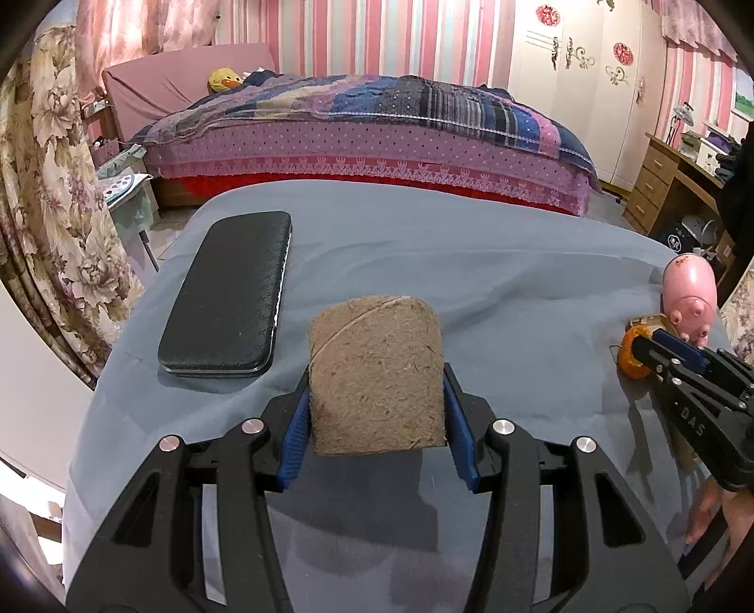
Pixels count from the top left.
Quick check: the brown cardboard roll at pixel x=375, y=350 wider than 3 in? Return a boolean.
False
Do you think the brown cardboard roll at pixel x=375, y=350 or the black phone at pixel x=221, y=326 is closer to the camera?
The nearer one is the brown cardboard roll.
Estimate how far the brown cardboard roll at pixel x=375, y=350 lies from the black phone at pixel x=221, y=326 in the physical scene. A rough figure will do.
~0.11 m
